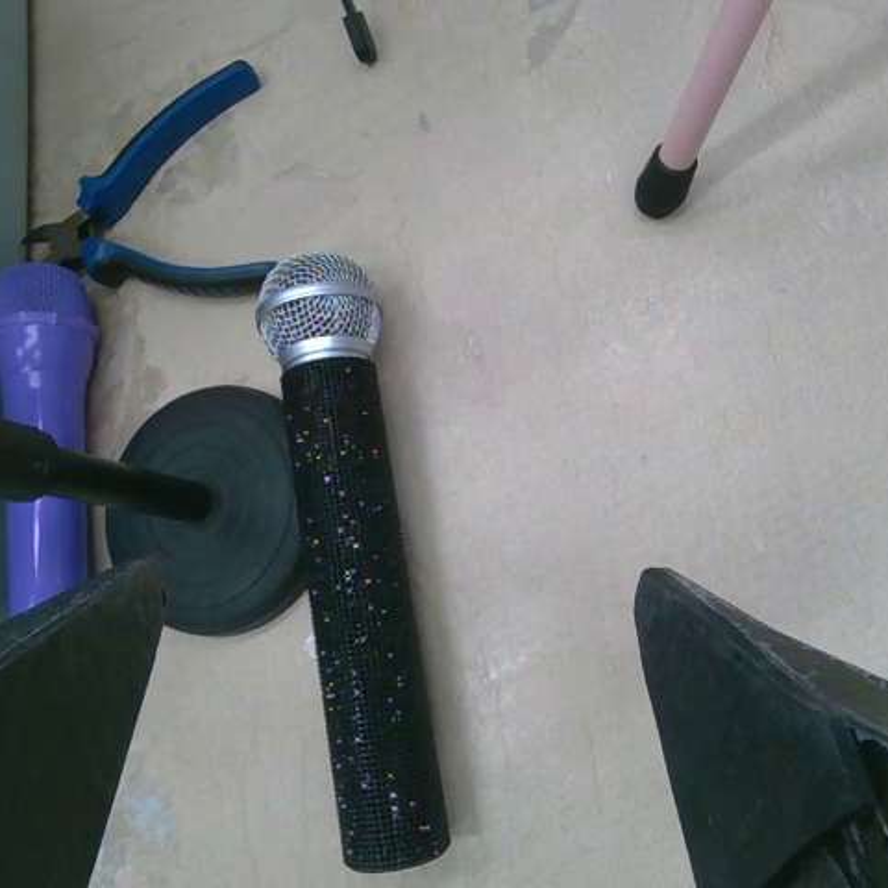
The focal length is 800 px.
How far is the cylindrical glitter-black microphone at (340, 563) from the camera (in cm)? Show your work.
Real size ~ 3.6 cm
Endpoints: (306, 569), (403, 553)
Size in the image = sqrt((403 - 306)**2 + (569 - 553)**2) = 98 px
Distance = focal length * real size / size in the image = 800 * 3.6 / 98 = 29.4 cm
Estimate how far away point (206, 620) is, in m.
0.332
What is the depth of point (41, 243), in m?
0.416
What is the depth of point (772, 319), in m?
0.297
